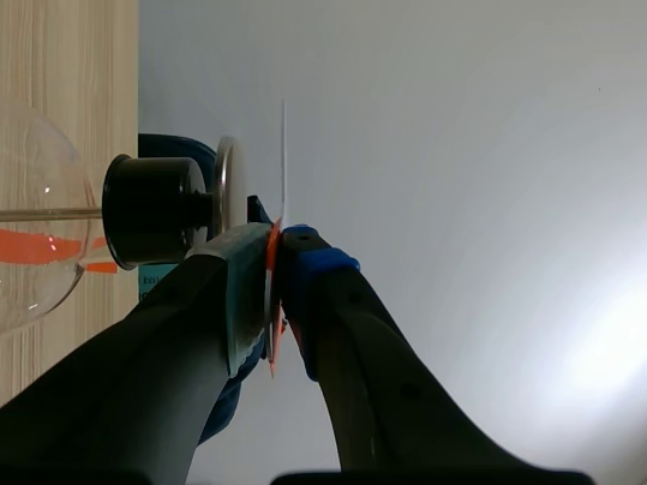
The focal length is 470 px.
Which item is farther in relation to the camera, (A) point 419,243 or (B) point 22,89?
(A) point 419,243

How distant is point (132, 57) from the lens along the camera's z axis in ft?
1.68

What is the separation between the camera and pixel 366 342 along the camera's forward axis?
3.02 inches

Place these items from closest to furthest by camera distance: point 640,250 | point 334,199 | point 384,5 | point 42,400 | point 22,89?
point 42,400
point 22,89
point 384,5
point 334,199
point 640,250

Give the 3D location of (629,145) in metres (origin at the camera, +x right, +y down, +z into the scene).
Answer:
(0.646, -0.204, 0.978)

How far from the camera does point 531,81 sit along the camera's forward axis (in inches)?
34.62

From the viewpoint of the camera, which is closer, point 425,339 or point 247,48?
point 247,48

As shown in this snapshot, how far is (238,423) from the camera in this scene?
158.4 centimetres

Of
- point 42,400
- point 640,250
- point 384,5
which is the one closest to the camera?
point 42,400

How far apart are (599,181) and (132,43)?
981 mm

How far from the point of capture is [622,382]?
1555mm

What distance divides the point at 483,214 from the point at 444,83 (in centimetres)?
33.9

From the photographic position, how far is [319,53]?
0.82 metres

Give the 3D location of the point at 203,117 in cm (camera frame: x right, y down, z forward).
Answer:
(-22.8, -23.8, 88.2)

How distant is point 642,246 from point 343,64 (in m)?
0.89

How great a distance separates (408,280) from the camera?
1.21 meters

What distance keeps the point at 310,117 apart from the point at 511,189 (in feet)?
1.57

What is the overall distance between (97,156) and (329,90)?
0.55 m

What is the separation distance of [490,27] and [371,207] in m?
0.42

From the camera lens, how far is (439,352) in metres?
1.41

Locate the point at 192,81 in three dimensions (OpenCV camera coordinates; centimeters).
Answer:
(-23.6, -29.2, 83.7)

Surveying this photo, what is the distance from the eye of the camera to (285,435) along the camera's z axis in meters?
1.66
